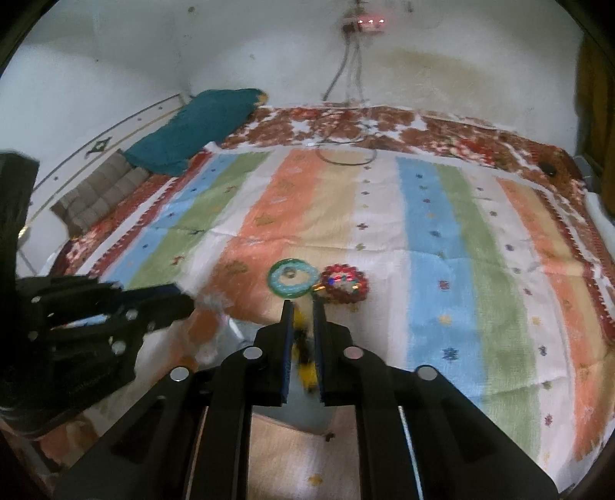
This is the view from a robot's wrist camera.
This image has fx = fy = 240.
How far does the point at (414, 84) lie from the point of view of this shot in m? Just the number. -> 0.709
How far does the point at (171, 106) lie from the point of view of this shot in m? Just the number. -> 0.903
How far does the point at (446, 147) lie from the point of view of this shot in m? Just the number. -> 0.662
How far does the point at (191, 361) lie from the point of view of this shot in m? Just the number. -> 0.258
How far does the point at (471, 136) lie from the point of view of this shot in m? Just the number. -> 0.661
